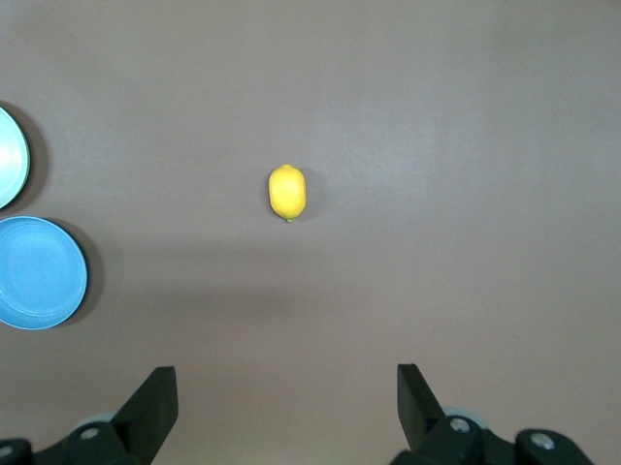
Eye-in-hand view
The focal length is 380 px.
[request] The lemon: how wide, in cm?
[reply] Around 5.7 centimeters.
[request] Find the distance between the blue plate at (44, 275) and the lemon at (287, 184). [cm]
[reply] Around 46.8 centimeters.
[request] What's the physical length of the lemon, in cm?
[reply] Around 9.1 centimeters.
